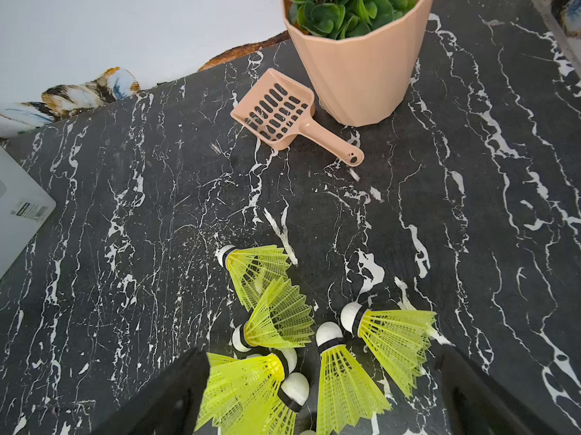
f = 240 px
Compute the lateral displacement of the neon yellow plastic shuttlecock near (279, 314) from the center of the fingertips.
Answer:
About 49 mm to the left.
How far away along the pointing direction is the neon yellow plastic shuttlecock near (279, 314) from the gripper fingertips?
Answer:
Roughly 130 mm ahead of the tips.
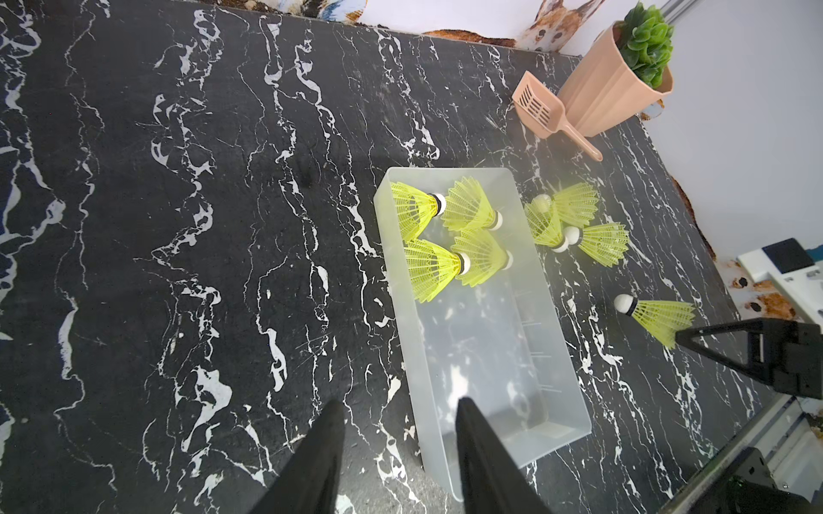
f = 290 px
Compute the lateral displacement of the pinched shuttlecock near (418, 206) from the center of the fingertips.
Answer:
About 17 mm to the right.
How far away along the pointing direction is the frosted translucent storage box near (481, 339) from the gripper fingertips?
Answer:
Roughly 198 mm ahead of the tips.
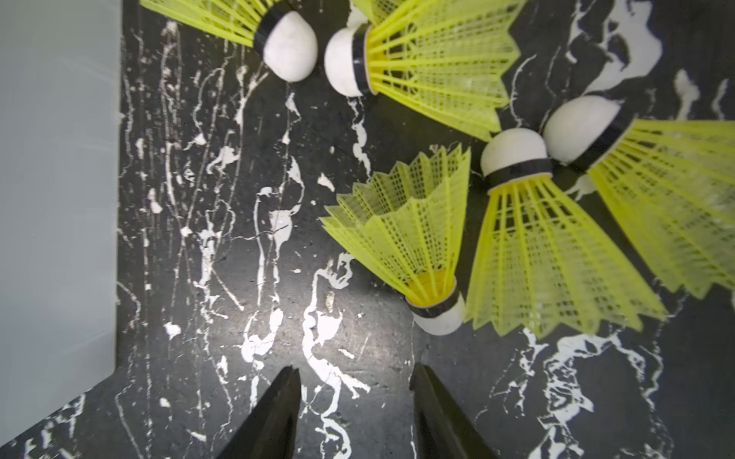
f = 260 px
Compute the lateral displacement of the shuttlecock near (659, 168) from the center of the fingertips.
Answer:
About 114 mm to the right.
How far away along the pointing direction is the shuttlecock near (659, 168) from the gripper fingertips?
Answer:
Roughly 36 mm ahead of the tips.
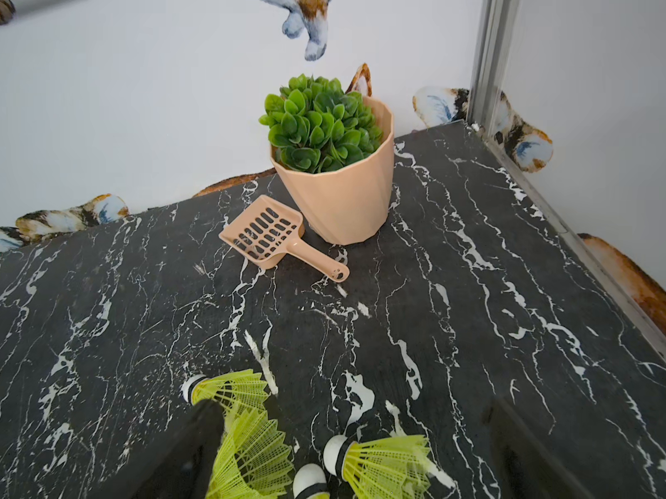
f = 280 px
Compute the lateral displacement of the neon yellow plastic shuttlecock near (253, 466) from the center of the fingertips.
Answer:
About 89 mm to the left.
How far away along the pointing direction is the neon yellow plastic shuttlecock near (253, 466) from the gripper fingertips?
Answer:
Roughly 77 mm ahead of the tips.
